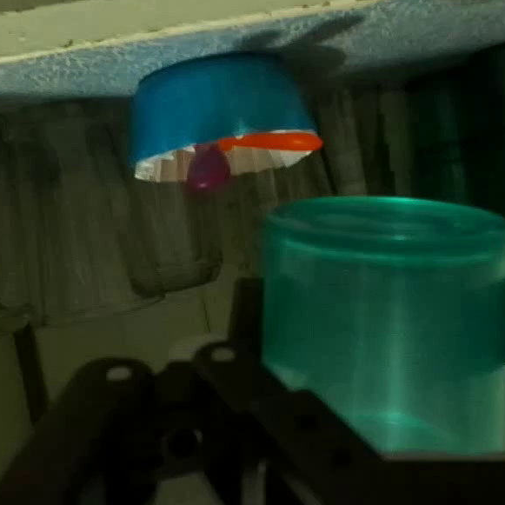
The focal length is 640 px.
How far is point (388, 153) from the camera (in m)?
0.560
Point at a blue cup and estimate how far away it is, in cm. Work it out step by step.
Pixel: (222, 105)
Opposite edges: (130, 143), (301, 95)
Span in the image = sqrt((301 - 130)^2 + (143 - 95)^2) = 178 px
True span: about 10.3 cm
Distance = focal length * true span / span in the image = 640 * 10.3 / 178 = 37.0 cm
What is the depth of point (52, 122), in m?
0.415
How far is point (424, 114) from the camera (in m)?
0.557
